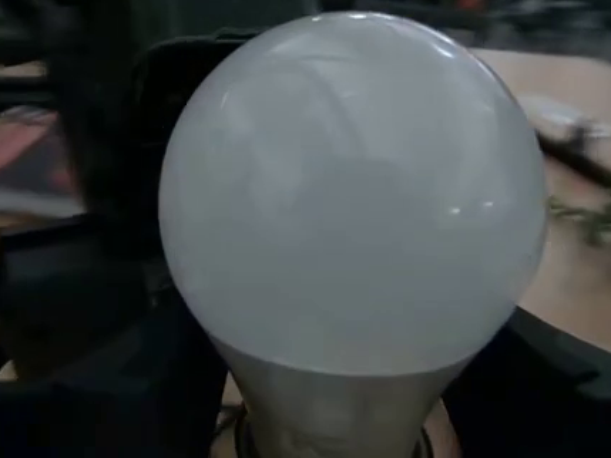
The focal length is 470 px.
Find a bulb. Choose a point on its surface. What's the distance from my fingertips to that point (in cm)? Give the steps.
Where the fingertips would meet: at (326, 283), depth ≈ 10.9 cm
Bulb: at (352, 195), depth ≈ 5.6 cm
Ahead = object depth − fingertip depth = 5.6 − 10.9 = -5.3 cm
Right of the fingertips ≈ -0.2 cm
Down from the fingertips ≈ -2.0 cm
Straight-line distance = √(ahead² + right² + down²) = √((-5.3)² + (-0.2)² + (-2.0)²) = 5.7 cm
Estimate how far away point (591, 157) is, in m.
0.599
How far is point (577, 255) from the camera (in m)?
0.390
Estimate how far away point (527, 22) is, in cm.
271.0
